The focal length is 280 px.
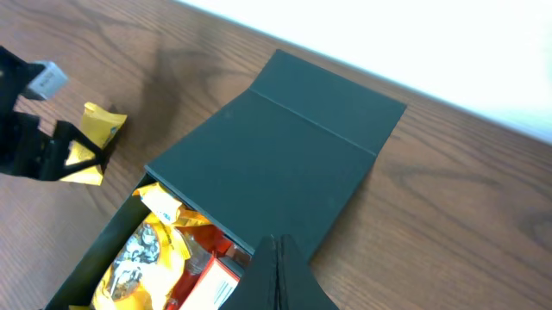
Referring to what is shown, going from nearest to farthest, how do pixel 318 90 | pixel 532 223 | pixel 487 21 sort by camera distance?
pixel 487 21
pixel 532 223
pixel 318 90

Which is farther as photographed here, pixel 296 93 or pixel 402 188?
pixel 296 93

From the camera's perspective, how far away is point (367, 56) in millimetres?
368

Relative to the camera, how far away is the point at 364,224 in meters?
0.319

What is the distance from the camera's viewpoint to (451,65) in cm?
30.3

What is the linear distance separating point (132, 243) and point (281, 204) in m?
0.170

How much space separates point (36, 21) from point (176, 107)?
1.407 ft

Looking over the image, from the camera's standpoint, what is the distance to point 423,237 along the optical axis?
30.2cm

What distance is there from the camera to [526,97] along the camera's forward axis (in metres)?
0.284

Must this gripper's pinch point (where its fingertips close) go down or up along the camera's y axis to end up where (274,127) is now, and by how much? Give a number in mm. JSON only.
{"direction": "up", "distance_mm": 67}

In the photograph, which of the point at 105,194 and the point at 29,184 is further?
the point at 29,184

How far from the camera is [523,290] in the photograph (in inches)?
10.59

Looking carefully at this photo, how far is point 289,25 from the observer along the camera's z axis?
16.11 inches

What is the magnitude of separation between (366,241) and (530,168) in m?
0.193

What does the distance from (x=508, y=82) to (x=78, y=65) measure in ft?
2.114

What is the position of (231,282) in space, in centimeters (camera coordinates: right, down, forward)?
(-3.8, 11.9, 25.7)

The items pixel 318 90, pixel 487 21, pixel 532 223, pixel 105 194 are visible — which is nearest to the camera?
pixel 487 21

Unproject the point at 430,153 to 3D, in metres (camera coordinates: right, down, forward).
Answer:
(0.185, 0.000, 0.327)

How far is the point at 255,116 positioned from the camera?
36.9 cm

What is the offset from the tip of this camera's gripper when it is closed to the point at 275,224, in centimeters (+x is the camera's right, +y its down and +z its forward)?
(0.2, 3.4, 17.8)

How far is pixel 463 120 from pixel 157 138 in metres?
0.410

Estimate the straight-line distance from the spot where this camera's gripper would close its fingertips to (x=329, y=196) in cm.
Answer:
21.0

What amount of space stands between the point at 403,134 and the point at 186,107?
305mm

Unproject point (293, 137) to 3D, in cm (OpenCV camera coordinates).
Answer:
(2.5, -2.0, 34.9)

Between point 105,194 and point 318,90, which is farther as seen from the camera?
point 105,194

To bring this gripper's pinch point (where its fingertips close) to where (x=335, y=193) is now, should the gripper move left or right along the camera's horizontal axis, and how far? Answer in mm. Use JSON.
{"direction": "right", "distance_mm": 67}

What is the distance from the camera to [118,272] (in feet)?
0.969
